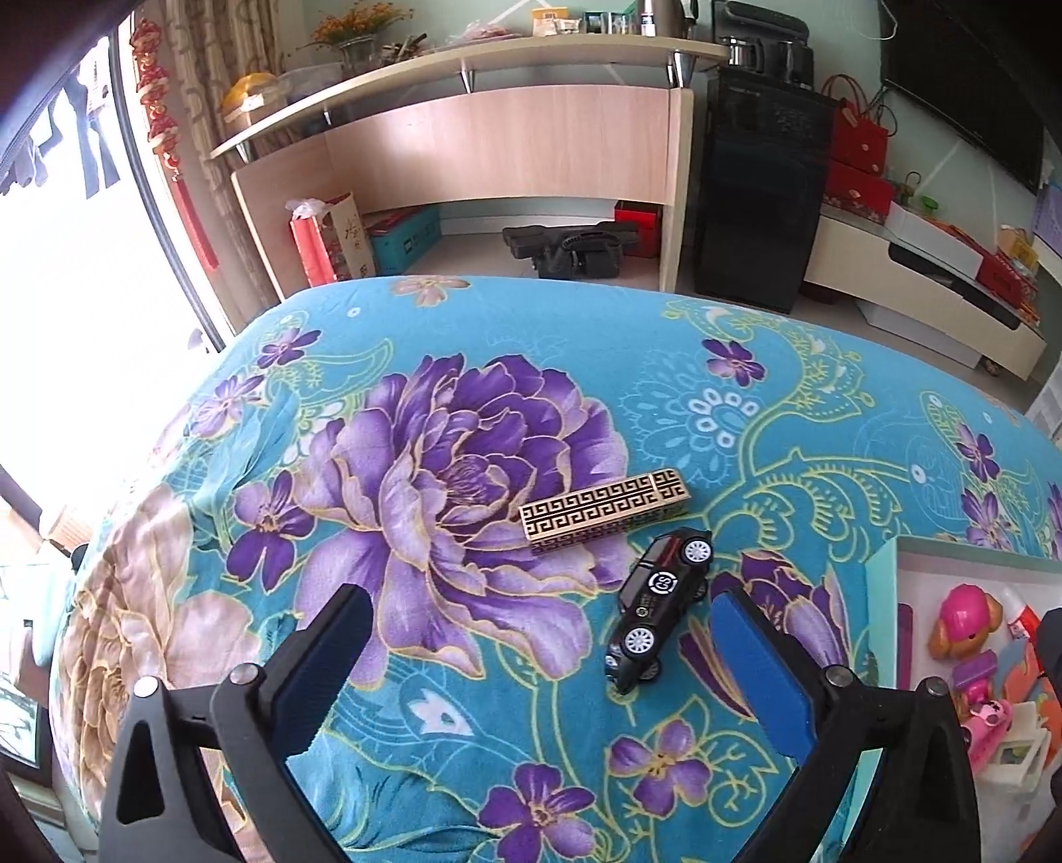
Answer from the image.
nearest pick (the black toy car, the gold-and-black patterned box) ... the black toy car
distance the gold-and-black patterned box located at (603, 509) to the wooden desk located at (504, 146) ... 1.307 meters
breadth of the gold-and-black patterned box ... 0.023 meters
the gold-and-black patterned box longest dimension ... 0.080 meters
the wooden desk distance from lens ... 0.981 meters
